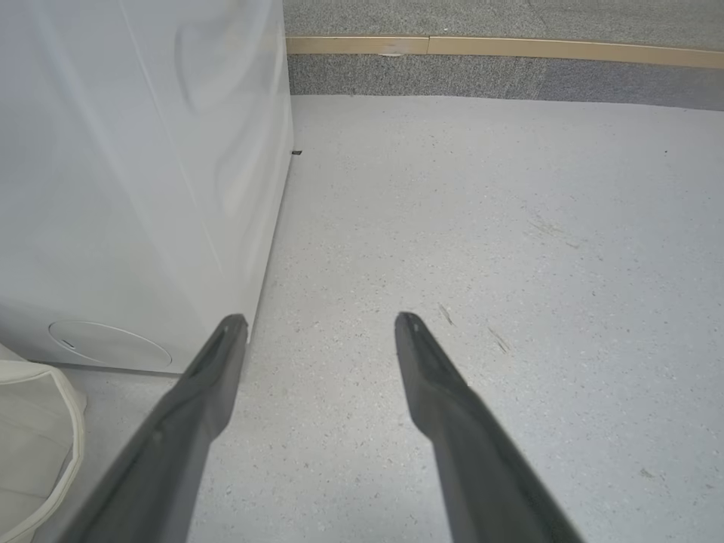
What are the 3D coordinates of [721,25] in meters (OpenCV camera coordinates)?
(0.743, -0.509, 0.794)

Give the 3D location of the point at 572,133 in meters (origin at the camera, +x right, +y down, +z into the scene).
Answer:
(0.391, -0.258, 0.735)

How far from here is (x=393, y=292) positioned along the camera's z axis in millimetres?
499

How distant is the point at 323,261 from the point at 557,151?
48.2 centimetres

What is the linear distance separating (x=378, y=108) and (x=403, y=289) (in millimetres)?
444

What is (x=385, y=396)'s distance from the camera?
1.365ft

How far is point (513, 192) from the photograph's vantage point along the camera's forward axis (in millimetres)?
628

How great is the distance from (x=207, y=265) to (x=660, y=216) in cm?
67.5

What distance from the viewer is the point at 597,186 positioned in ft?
2.126

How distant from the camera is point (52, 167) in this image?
15.6 centimetres

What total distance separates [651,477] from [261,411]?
397 mm

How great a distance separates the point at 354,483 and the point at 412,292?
23.7cm

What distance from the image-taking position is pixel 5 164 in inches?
6.08

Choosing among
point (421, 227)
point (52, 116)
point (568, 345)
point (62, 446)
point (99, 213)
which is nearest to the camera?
point (52, 116)

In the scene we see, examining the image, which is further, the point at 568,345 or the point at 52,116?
the point at 568,345

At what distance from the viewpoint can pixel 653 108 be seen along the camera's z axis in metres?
0.803

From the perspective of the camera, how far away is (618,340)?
0.479 m

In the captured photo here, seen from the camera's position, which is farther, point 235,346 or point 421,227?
point 421,227

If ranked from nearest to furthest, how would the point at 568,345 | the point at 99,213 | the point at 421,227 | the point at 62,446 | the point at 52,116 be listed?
the point at 52,116, the point at 99,213, the point at 62,446, the point at 568,345, the point at 421,227

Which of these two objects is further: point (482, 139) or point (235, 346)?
point (482, 139)

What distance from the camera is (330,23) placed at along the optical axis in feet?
2.384

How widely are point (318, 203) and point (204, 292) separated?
1.110 feet

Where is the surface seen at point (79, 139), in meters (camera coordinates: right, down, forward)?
(-0.121, -0.057, 0.145)
